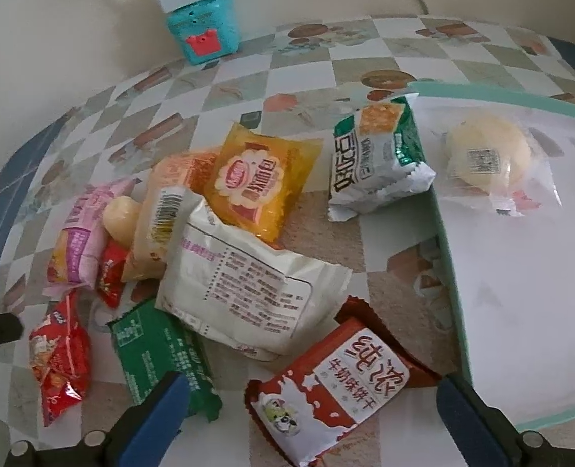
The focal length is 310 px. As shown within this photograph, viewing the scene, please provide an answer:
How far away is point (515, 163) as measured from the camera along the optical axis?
135 mm

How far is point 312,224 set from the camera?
190mm

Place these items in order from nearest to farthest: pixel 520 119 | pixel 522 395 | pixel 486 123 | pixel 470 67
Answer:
pixel 522 395 → pixel 486 123 → pixel 520 119 → pixel 470 67

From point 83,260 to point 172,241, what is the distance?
0.102 meters

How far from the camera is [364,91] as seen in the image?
25.3 cm

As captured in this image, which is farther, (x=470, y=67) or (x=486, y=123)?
(x=470, y=67)

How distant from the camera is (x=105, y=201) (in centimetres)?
21.1

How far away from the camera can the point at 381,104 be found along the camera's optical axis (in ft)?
0.559

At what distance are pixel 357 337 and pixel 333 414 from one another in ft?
0.114

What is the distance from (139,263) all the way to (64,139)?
1.259 ft

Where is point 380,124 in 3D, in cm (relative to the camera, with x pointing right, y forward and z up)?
(5.2, 16.4, 6.4)

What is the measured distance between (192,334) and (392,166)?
5.49 inches

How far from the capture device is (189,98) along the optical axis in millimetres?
317

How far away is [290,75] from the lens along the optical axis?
292mm

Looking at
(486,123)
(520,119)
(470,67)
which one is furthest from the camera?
(470,67)

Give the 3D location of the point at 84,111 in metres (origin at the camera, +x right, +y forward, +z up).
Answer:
(-0.344, 0.415, 0.223)

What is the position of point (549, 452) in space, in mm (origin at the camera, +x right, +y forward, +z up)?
(66, 41, -52)

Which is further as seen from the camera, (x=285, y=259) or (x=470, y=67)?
(x=470, y=67)

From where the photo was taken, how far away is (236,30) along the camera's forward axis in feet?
1.167

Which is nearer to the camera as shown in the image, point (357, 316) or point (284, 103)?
point (357, 316)

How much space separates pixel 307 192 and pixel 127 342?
0.145m

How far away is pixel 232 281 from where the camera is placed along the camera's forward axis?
0.134m

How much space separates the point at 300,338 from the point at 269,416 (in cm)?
4.0
